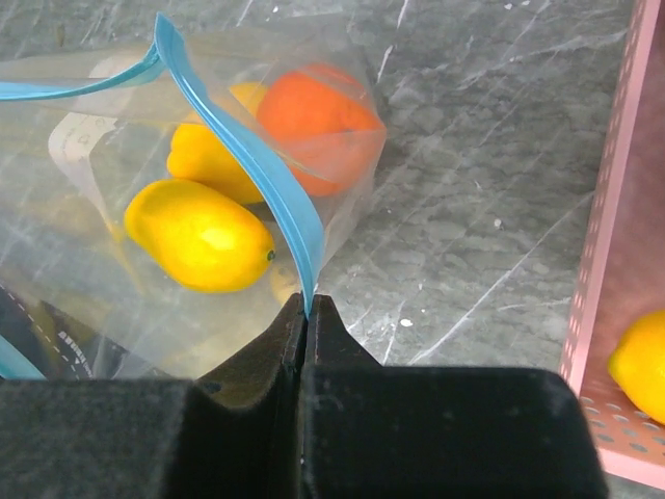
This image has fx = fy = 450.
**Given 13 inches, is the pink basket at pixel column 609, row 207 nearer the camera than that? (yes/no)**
yes

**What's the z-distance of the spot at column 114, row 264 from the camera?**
approx. 16.4 inches

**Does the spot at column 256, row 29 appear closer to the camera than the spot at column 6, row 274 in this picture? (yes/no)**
yes

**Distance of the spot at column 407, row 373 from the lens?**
approx. 1.3 inches

